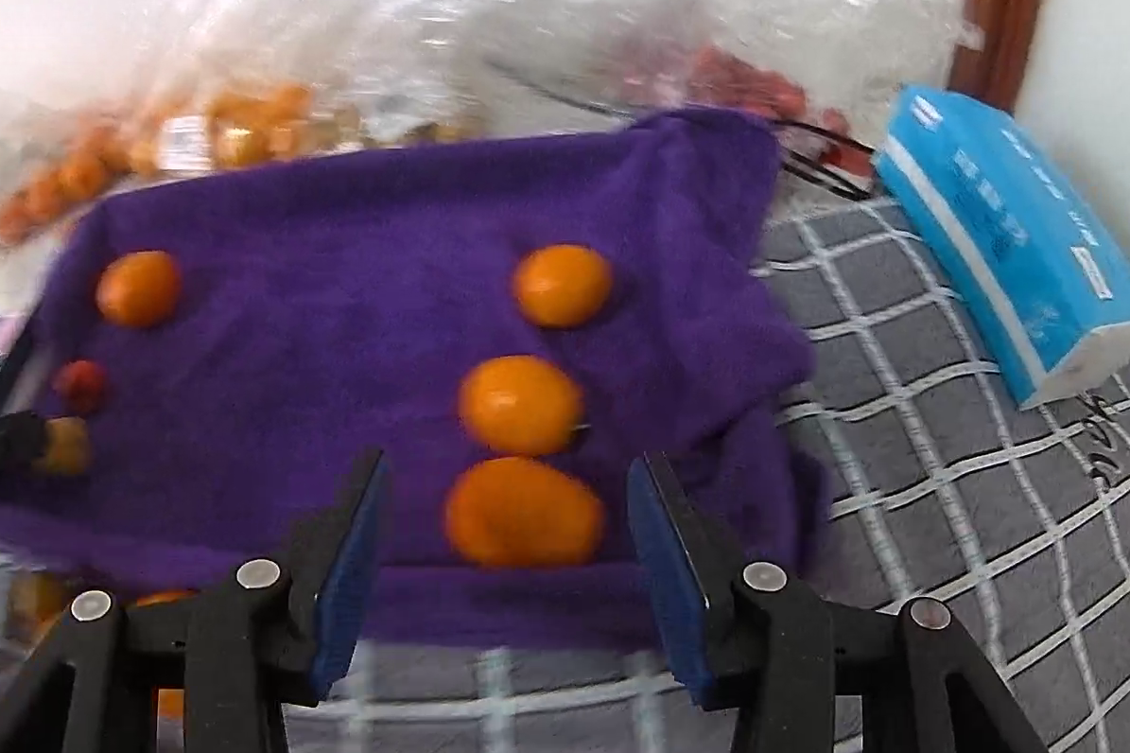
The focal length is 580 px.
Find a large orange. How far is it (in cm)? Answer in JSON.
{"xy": [518, 404], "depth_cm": 17.8}
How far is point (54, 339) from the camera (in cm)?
22.7
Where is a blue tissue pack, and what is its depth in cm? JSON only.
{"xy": [991, 194], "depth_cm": 17.8}
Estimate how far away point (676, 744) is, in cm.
12.3
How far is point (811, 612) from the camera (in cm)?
6.5
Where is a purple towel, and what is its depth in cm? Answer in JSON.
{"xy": [345, 288], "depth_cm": 25.6}
